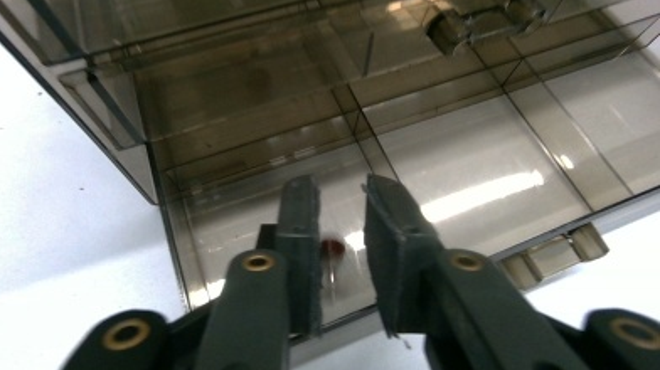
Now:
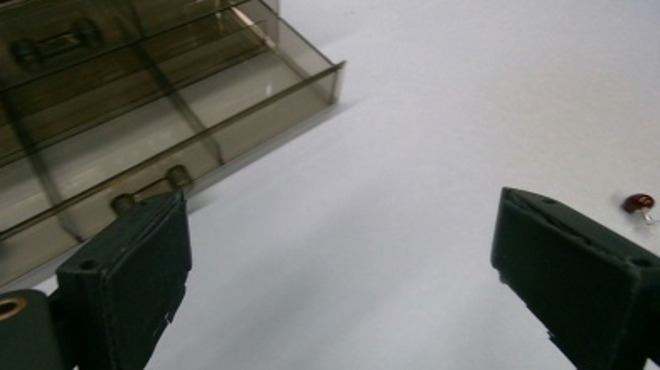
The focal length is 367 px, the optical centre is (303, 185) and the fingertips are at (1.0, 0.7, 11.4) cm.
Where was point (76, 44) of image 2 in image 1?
[504, 22]
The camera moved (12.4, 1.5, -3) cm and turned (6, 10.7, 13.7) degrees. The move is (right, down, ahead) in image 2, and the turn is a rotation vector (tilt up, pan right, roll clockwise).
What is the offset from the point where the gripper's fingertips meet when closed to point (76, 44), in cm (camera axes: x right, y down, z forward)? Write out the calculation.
Same point in image 1: (504, 22)
Lens distortion: small
Without the rotation = (504, 22) rotated by (-6, -10.7, -13.7) degrees = (383, 45)
Parallax in x = 383 - 76 = 307 px
Pixels from centre = 383 - 303 = 80 px
Depth = (focal length * move right - pixels from centre * move ahead) / parallax = (367 * 12.4 - 80 * (-3)) / 307 = (4550.8 - (-240)) / 307 = 4790.8 / 307 = 15.6 cm
Right of the camera ≈ -9.8 cm
Down from the camera ≈ -6.1 cm
Offset = (right, down, depth) - fingertips = (-9.8, -6.1, 15.6) - (1.0, 0.7, 11.4) = (-10.8, -6.8, 4.2) cm
Between the fingers? no
